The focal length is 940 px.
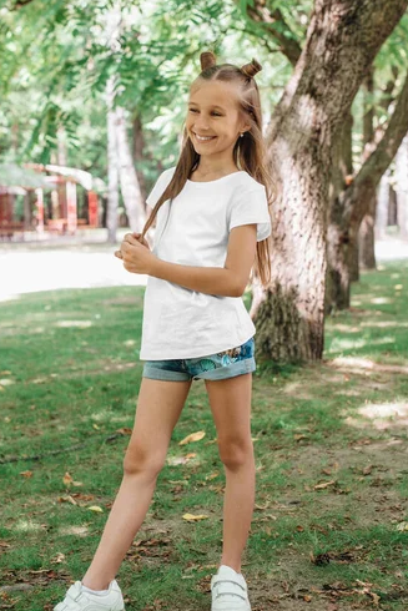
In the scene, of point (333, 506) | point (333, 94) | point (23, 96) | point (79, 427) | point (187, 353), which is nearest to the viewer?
point (187, 353)

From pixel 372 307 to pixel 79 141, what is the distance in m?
4.54

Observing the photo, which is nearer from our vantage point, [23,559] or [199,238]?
[199,238]

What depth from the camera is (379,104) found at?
53.4ft

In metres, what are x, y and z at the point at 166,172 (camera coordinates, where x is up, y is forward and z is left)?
(0.46, 3.23, 0.13)

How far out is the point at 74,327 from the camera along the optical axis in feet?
36.7

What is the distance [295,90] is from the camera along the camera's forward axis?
7.35 m

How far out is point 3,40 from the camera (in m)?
11.4

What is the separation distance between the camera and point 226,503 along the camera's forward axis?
3189 mm

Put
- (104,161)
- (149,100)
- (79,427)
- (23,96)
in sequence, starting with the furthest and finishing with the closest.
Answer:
(104,161) → (23,96) → (149,100) → (79,427)

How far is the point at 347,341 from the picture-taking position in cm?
890

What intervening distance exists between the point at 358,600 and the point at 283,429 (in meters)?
2.54

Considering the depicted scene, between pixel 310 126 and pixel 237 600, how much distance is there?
4.85m

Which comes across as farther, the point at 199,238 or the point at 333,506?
the point at 333,506

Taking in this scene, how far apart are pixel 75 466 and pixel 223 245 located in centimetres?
259

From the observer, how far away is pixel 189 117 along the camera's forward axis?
10.1ft

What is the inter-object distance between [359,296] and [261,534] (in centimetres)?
967

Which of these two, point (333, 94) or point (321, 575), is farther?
point (333, 94)

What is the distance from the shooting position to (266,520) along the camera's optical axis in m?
4.16

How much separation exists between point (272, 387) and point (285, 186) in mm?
1547

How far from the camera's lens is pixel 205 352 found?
2903mm

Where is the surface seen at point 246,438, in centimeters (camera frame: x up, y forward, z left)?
(-44, 311, -14)

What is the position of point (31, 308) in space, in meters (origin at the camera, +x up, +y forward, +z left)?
(-0.04, 13.63, 2.49)
